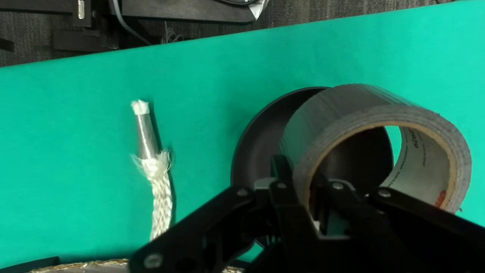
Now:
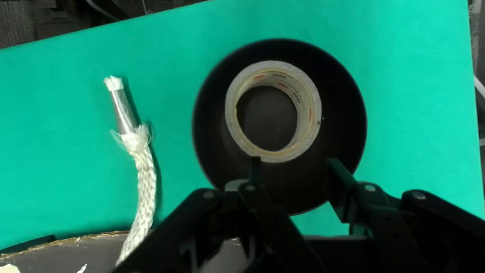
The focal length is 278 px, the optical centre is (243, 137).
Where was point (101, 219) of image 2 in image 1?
[110, 245]
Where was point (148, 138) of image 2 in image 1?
[168, 164]
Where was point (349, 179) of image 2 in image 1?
on the gripper
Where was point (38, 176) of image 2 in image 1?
[50, 196]
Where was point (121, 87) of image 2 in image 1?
[147, 111]
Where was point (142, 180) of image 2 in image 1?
[158, 208]
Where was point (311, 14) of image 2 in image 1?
[342, 53]
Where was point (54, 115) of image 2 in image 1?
[75, 135]
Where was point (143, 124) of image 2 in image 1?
[165, 150]
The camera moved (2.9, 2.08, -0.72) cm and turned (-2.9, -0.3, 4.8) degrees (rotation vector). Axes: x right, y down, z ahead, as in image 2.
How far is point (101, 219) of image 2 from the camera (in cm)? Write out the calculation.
Same point in image 1: (110, 245)
Lens distortion: small
Without the rotation = (110, 245) rotated by (2.9, 0.3, -4.8) degrees = (123, 239)
Shift in x = 123 − 101 = 22 px
Pixels from centre = 123 − 243 = -120 px
Depth = (focal length × move right − pixels from centre × move ahead) / shift = (278 × 2.9 − (-120) × (-0.72)) / 22 = (806.2 − 86.4) / 22 = 719.8 / 22 = 32.7 cm
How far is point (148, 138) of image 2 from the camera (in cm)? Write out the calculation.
Same point in image 1: (168, 164)
Lens distortion: small
Without the rotation = (168, 164) rotated by (2.9, 0.3, -4.8) degrees = (172, 156)
Shift in x = 172 − 148 = 24 px
Pixels from centre = 172 − 243 = -71 px
Depth = (focal length × move right − pixels from centre × move ahead) / shift = (278 × 2.9 − (-71) × (-0.72)) / 24 = (806.2 − 51.12) / 24 = 755.08 / 24 = 31.5 cm
